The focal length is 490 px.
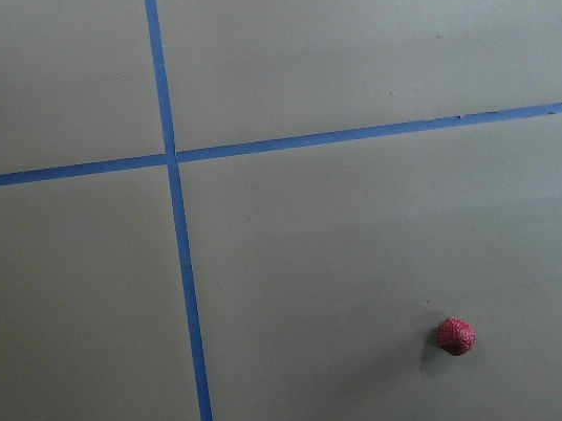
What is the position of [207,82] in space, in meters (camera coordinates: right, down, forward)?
(-0.066, -0.114, 0.432)

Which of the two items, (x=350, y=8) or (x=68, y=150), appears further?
(x=350, y=8)

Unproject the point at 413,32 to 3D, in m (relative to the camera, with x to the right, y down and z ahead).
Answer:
(0.122, -0.164, 0.456)

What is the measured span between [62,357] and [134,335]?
0.203 feet

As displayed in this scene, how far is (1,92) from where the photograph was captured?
1.349 feet

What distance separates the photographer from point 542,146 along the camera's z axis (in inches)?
18.19

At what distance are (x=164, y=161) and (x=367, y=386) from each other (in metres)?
0.264

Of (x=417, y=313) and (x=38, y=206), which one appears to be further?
(x=417, y=313)

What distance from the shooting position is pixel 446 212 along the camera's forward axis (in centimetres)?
44.7

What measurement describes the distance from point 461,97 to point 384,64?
0.078m

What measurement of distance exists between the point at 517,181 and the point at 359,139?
0.151 m

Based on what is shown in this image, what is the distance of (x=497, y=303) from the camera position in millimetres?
446

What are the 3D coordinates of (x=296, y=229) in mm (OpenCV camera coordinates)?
(13, 17, 431)

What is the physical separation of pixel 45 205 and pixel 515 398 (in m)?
0.444

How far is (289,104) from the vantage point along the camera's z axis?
43.9cm

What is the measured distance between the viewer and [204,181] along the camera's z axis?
0.425 m

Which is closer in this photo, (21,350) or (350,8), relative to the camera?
(21,350)

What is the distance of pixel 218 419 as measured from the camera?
1.350ft

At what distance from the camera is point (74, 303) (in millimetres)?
405

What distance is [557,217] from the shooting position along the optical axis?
45.8 cm

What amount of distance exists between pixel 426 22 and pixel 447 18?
21mm
